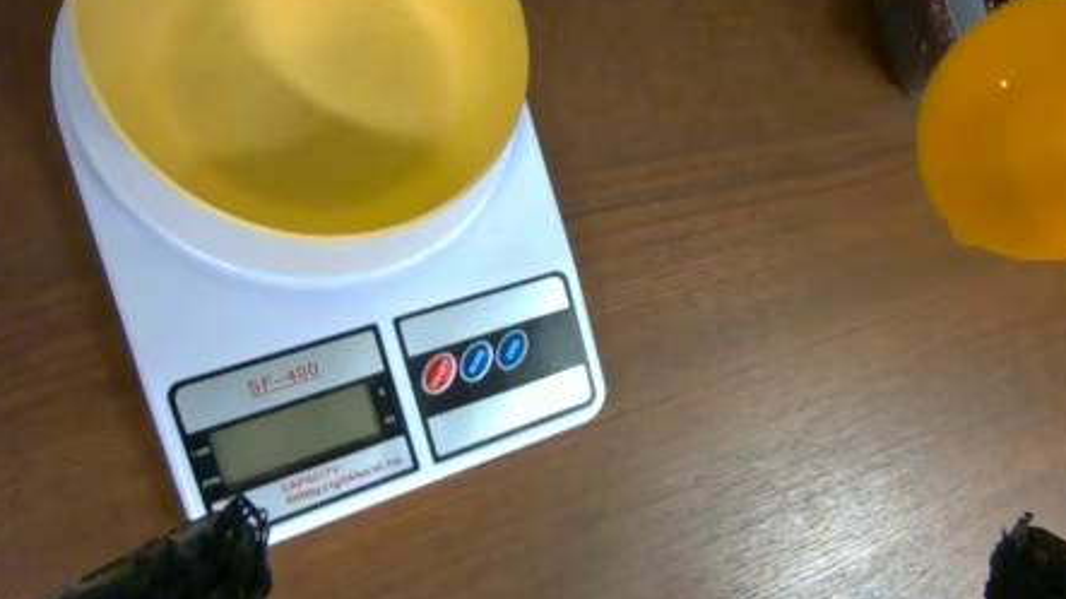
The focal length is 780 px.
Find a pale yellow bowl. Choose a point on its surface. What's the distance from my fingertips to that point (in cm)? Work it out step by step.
Where the fingertips would meet: at (633, 563), depth: about 9.5 cm
Pale yellow bowl: at (299, 34), depth: about 25.6 cm
Forward = object depth - fingertip depth = 25.6 - 9.5 = 16.1 cm
Right of the fingertips: about -11.2 cm
Down from the fingertips: about -11.7 cm
Straight-line distance = sqrt(forward^2 + right^2 + down^2) = sqrt(16.1^2 + (-11.2)^2 + (-11.7)^2) = 22.8 cm
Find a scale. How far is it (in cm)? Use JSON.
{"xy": [364, 362], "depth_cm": 27.6}
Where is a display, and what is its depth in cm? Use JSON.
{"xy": [311, 429], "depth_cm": 26.9}
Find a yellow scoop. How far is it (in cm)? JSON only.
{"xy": [1064, 116], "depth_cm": 19.2}
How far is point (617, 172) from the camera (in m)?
0.35
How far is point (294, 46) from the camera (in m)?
0.26
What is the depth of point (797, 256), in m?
0.39
